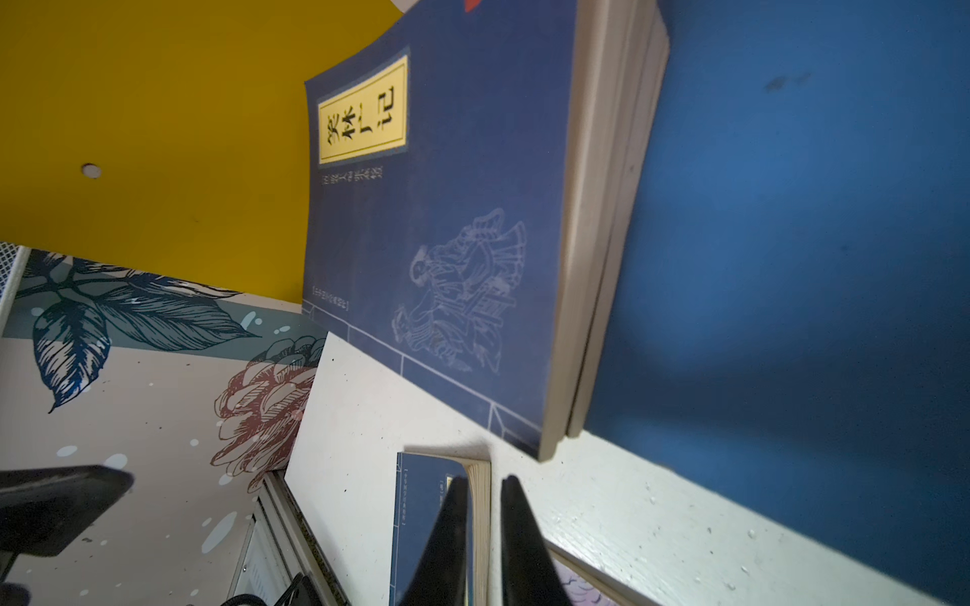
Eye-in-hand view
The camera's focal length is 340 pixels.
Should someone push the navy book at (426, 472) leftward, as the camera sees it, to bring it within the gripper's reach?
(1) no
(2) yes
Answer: 1
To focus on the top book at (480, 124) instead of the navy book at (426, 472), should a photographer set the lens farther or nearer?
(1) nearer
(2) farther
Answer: 1
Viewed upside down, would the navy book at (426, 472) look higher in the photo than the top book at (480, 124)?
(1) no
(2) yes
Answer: 2
